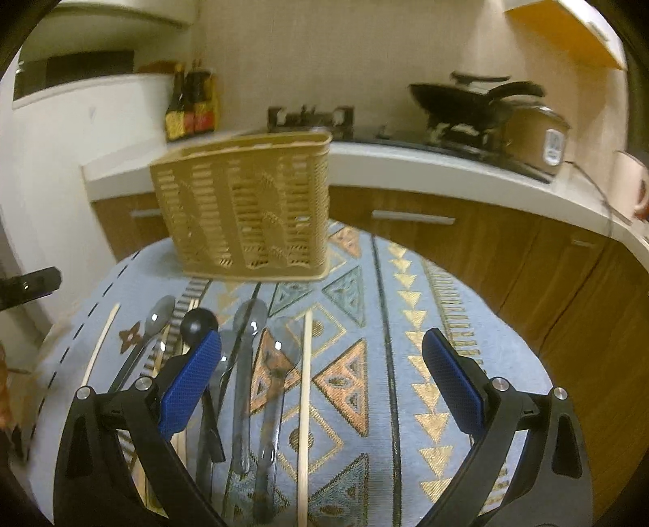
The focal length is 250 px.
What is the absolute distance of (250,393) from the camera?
0.168 metres

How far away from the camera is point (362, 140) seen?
383 mm

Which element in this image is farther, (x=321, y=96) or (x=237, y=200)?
(x=321, y=96)

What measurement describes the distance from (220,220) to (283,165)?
3.33 inches

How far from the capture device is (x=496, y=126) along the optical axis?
0.447 metres

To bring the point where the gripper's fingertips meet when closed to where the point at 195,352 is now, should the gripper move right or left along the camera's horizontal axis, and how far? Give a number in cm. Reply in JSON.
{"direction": "left", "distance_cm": 5.1}

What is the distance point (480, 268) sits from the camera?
0.434 meters

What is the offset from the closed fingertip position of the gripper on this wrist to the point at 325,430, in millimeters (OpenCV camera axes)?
(0, 80, 18)

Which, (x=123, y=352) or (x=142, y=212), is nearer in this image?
(x=123, y=352)

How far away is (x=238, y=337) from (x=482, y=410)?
19.9 centimetres

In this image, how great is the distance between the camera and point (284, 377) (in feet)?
0.593

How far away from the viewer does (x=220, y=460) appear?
122 millimetres

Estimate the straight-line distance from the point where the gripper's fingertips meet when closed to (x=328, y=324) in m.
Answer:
0.096

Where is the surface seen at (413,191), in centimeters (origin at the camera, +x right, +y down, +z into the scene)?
(13.3, -10.7, 34.2)

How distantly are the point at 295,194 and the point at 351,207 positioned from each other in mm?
183

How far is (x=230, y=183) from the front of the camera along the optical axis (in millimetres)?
195

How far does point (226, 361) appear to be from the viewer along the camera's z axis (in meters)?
0.188

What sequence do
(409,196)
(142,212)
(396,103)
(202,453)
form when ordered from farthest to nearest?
(396,103), (142,212), (409,196), (202,453)

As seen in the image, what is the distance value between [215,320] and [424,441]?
0.665 feet

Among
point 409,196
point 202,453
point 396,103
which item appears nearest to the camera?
point 202,453

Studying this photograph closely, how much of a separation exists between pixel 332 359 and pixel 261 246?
0.125 meters

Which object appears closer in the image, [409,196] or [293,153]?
[293,153]

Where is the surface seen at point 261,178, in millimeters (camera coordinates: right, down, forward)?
(-52, -71, 193)

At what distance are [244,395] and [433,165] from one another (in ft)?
1.159

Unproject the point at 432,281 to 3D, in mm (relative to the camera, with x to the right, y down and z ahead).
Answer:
(123, 20, 266)

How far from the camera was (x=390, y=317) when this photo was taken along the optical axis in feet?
0.750

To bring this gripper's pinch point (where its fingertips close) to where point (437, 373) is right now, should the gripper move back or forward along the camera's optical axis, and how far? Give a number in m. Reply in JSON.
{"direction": "back", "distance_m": 0.040}
